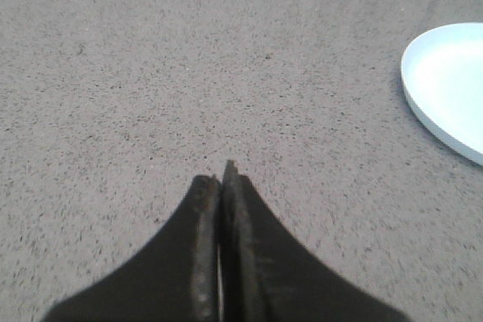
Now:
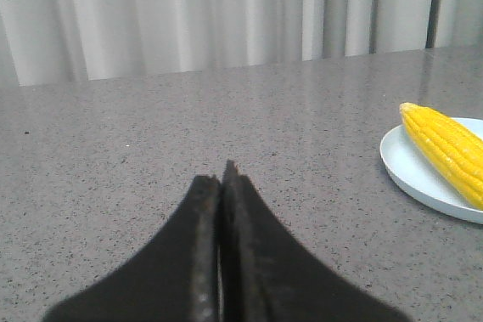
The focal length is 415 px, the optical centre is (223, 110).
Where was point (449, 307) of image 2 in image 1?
[460, 284]
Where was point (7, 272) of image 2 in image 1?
out of view
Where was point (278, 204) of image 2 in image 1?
[267, 129]
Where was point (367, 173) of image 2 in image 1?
[380, 93]
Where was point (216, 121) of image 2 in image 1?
[201, 3]
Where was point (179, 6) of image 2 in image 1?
out of view
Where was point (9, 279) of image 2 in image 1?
out of view
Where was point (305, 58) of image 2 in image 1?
out of view
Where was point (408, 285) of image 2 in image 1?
[415, 251]
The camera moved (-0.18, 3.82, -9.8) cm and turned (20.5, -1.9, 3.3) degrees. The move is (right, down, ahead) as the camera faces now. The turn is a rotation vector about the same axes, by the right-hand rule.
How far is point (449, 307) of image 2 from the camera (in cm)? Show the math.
Same point in image 1: (460, 284)
Lens distortion: small
Without the rotation = (460, 284) rotated by (-20.5, 1.9, -3.3) degrees = (562, 487)
Disparity in y = 487 − 307 = 180 px
Pixels from centre = 487 − 110 = 377 px
Depth = (focal length × move down − pixels from centre × move ahead) / disparity = (415 × 3.82 − 377 × (-9.8)) / 180 = (1585.3 − (-3694.6)) / 180 = 5279.9 / 180 = 29.3 cm
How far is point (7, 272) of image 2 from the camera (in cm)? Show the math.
Same point in image 1: out of view, so can't triangulate
Estimated depth ≈ 35.0 cm
